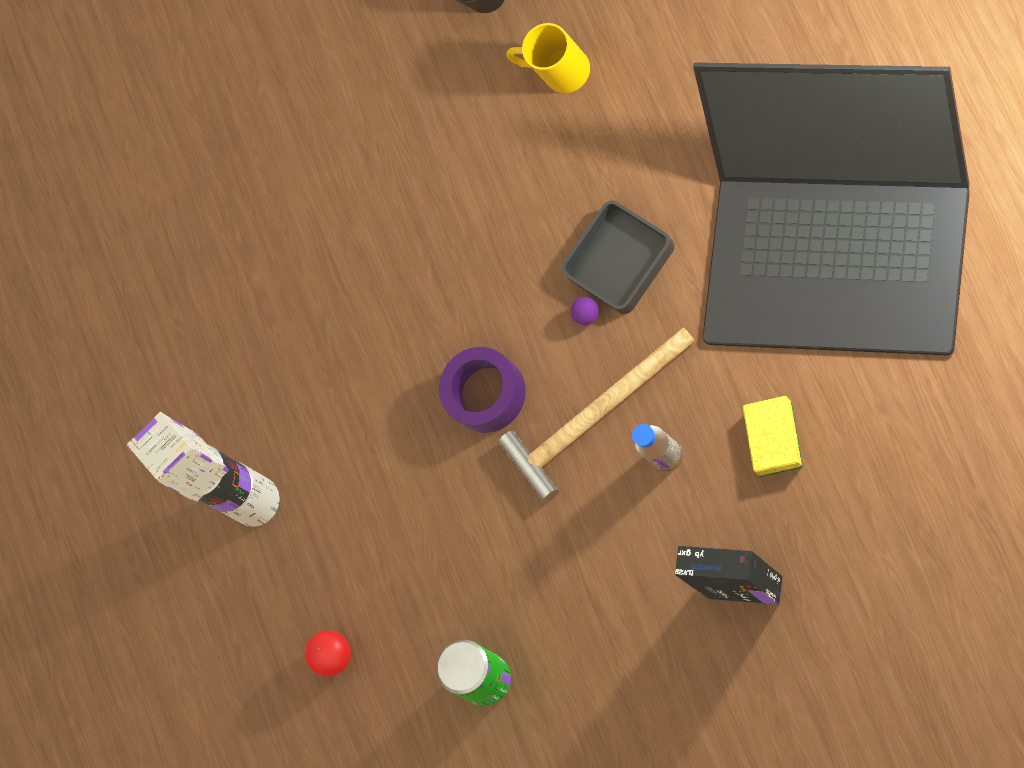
Query: Estimate depth: the box at (728, 574). Give it in m. Roughly is fine.
Result: 4.6 m.
Query: please estimate depth for the spot at (457, 615)
Give it in m. Roughly is fine.
Result: 4.9 m.
Query: Tell me the distance between the hammer at (587, 417) and the can at (473, 672). Give it in m. Roughly is fine.
Result: 0.4 m.
Query: From the camera, how far is the can at (473, 672), in m? Roughly is fine.
Result: 4.7 m.
Query: Quick one: depth of the hammer at (587, 417), in m? Roughly is fine.
Result: 4.9 m.
Query: Give the depth of the tray at (618, 257) relative to the camera. Give it in m. Roughly is fine.
Result: 4.9 m.
Query: The spot at (547, 263) is how far from the camera, in m? Roughly is fine.
Result: 5.0 m.
